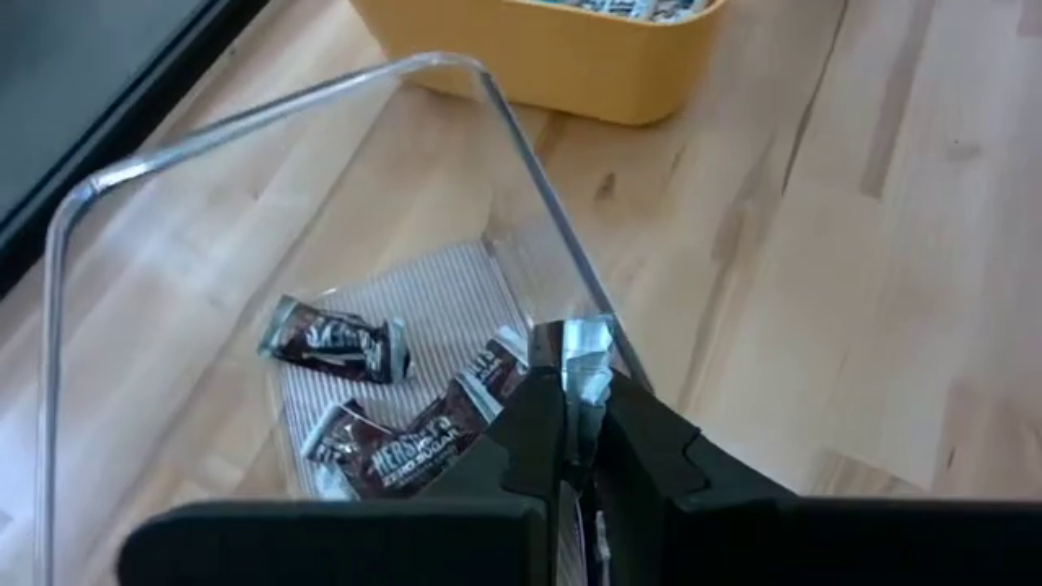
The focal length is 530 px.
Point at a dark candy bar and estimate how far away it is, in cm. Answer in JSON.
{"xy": [319, 339], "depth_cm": 24.0}
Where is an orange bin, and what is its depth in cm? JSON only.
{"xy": [580, 62], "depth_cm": 24.6}
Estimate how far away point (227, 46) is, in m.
0.350
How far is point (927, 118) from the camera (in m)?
0.273
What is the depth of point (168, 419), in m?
0.250
